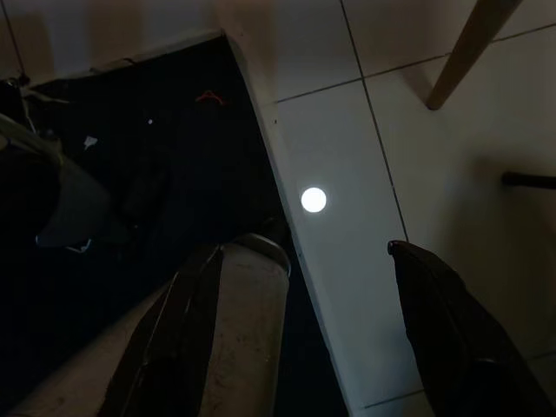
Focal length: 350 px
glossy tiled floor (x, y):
(348,131)
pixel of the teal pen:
no teal pen in this image
